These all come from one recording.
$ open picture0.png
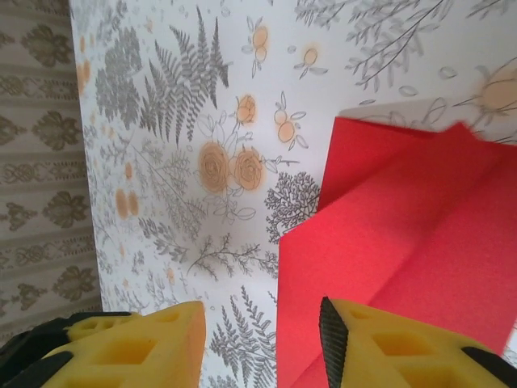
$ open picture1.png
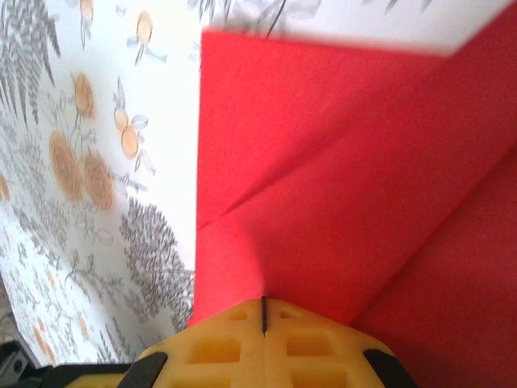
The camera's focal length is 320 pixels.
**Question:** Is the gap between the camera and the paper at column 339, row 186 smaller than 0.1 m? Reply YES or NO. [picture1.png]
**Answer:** YES

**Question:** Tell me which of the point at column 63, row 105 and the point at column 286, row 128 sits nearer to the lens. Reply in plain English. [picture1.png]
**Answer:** The point at column 286, row 128 is in front.

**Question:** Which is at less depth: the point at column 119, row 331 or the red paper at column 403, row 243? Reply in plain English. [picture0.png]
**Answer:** The point at column 119, row 331 is nearer the lens.

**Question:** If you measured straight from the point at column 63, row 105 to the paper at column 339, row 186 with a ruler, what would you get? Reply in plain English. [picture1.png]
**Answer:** I'd say 0.150 m.

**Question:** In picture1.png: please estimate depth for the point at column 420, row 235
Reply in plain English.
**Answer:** Somewhere near 0.064 m.

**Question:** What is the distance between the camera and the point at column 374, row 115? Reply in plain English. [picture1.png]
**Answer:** Estimated at 0.062 m.

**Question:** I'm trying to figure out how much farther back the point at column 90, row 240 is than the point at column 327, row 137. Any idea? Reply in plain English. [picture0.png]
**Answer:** Depth difference is 0.440 m.

